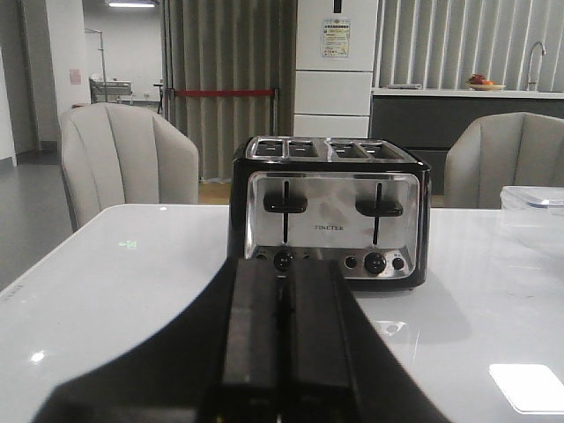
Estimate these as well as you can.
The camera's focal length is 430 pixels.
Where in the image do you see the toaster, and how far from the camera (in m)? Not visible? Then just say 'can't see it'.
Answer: (330, 211), 0.542m
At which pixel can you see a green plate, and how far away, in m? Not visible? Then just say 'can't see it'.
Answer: can't see it
